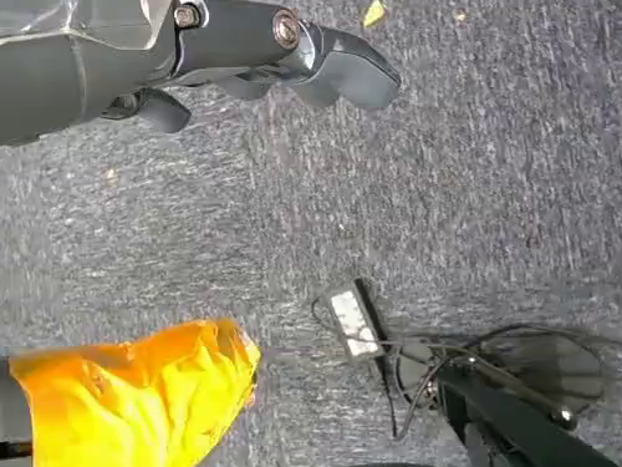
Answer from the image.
As far as I can tell, the surface at <523, 179> is 0.670 m from the camera.
As far as I can tell, the surface at <51, 157> is 1.016 m from the camera.
As far as I can tell, the surface at <488, 147> is 0.684 m from the camera.
